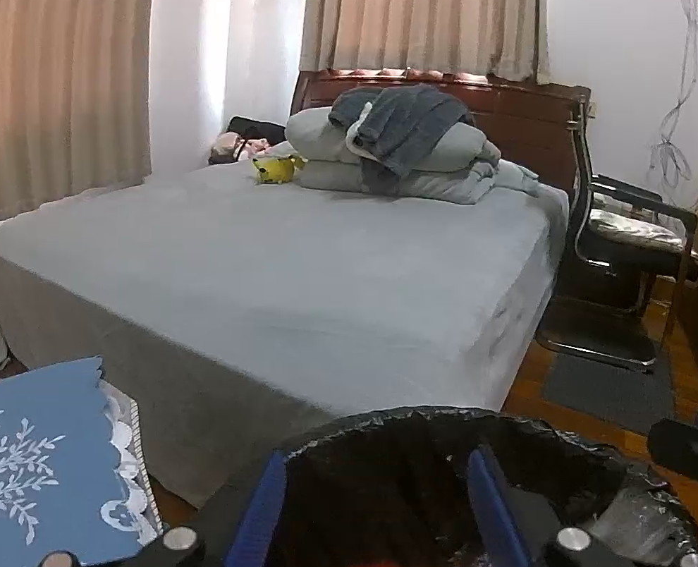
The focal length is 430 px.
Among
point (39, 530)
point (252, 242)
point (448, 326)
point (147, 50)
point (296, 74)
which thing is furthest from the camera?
point (296, 74)

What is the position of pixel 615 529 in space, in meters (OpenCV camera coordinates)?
(0.181, 0.160, 0.218)

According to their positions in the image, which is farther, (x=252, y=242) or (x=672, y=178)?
(x=672, y=178)

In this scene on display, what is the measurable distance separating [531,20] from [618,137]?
2.564ft

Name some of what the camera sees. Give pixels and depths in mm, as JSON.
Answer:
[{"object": "black chair", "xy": [622, 242], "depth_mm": 1274}, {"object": "black-lined trash bin", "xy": [431, 426], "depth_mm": 314}, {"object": "grey bed", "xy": [269, 271], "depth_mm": 769}]

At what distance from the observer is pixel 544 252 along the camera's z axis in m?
1.35

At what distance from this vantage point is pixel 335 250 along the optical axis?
0.90 metres

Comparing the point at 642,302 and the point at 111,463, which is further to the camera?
the point at 642,302

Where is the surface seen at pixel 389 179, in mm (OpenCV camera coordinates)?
(132, -355, 1442)

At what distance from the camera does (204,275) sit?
75.9 centimetres

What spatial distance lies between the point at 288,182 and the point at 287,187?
14.8 centimetres

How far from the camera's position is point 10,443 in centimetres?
28.4

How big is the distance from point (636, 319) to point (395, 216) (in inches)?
52.79

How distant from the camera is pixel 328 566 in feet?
0.88

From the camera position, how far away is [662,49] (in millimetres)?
1588

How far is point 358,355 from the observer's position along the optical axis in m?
0.53

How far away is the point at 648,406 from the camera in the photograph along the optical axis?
113.7 centimetres

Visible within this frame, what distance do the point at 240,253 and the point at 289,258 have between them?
0.11 meters
